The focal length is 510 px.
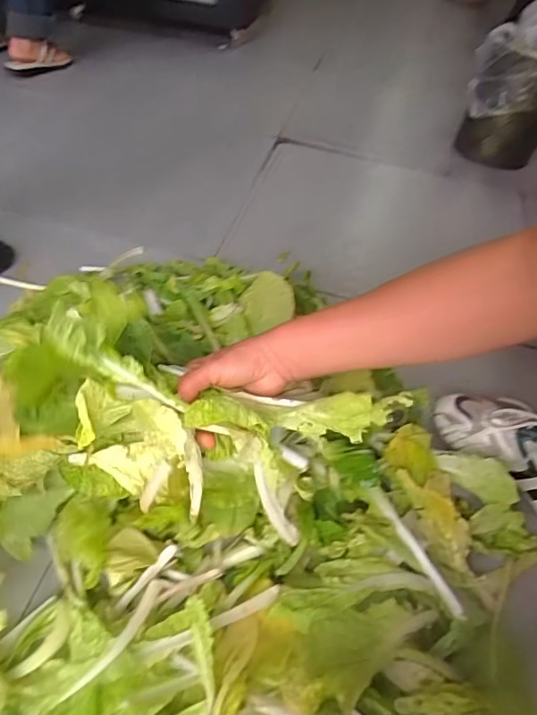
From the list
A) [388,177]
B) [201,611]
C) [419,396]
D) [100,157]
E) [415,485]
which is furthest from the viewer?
[100,157]

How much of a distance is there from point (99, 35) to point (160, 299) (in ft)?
4.75

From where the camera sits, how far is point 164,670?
1.491 feet

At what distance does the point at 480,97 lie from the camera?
56.83 inches

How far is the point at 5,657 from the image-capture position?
1.402 ft

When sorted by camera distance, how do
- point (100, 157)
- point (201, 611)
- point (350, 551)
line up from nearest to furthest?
point (201, 611)
point (350, 551)
point (100, 157)

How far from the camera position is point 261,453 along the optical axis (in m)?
0.45

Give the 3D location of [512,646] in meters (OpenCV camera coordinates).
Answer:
(0.246, 0.305, 0.580)

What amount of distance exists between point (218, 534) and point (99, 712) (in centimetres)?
20.4

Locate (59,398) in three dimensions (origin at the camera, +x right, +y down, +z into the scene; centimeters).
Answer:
(-19.1, 3.8, 43.7)

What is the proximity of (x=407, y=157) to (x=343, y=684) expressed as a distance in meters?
1.43

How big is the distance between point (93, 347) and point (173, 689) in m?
0.31

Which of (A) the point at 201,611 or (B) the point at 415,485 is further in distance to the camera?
(B) the point at 415,485

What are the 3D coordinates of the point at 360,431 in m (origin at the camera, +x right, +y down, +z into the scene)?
(0.073, 0.064, 0.456)

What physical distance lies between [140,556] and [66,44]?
5.399 ft

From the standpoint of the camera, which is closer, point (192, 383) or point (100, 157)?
point (192, 383)

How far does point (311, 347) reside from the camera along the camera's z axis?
47.3 cm

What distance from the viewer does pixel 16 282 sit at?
797 mm

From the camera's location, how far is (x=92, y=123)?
1.53 m

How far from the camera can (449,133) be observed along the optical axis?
1.58 metres

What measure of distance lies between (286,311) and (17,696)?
0.48 meters

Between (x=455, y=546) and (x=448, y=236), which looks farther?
(x=448, y=236)

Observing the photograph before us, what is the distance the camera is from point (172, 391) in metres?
0.46
